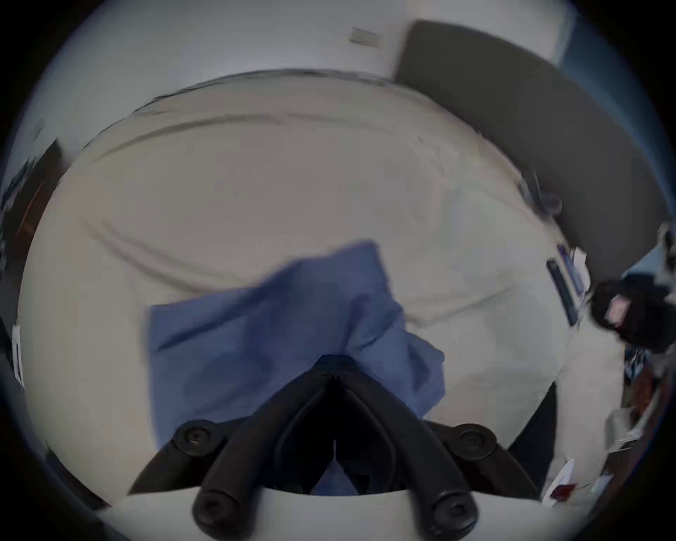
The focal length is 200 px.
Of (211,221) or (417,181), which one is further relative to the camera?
(417,181)

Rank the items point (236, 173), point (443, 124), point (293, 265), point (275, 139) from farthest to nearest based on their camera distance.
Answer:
point (443, 124)
point (275, 139)
point (236, 173)
point (293, 265)

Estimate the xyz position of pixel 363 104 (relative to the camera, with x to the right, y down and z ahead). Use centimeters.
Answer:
(6.6, -43.2, 39.7)

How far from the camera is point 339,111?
0.345 meters

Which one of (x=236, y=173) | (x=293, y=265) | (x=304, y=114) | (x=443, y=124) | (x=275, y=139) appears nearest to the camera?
(x=293, y=265)

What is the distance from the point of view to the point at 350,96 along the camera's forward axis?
1.386ft

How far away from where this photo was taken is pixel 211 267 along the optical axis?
161 mm

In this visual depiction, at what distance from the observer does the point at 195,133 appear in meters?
0.261

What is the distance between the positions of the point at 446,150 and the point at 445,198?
7.42 inches

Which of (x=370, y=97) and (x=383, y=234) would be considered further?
(x=370, y=97)

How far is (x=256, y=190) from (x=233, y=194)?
0.091 feet

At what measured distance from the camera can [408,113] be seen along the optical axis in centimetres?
42.2

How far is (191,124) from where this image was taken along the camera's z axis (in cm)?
27.9

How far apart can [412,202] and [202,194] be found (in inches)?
10.40

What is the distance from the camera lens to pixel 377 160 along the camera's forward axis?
10.63 inches

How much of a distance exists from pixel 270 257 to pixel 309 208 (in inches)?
2.77

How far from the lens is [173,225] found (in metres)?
0.174

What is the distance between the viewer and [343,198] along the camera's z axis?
22.1 centimetres

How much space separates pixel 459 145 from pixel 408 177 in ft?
0.974

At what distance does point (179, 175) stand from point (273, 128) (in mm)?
175

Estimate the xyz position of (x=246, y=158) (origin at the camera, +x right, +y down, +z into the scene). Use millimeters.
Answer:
(-129, -160, 235)

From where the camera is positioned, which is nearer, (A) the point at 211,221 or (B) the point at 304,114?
(A) the point at 211,221

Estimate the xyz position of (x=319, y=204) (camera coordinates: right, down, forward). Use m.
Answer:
(-0.021, -0.073, 0.211)
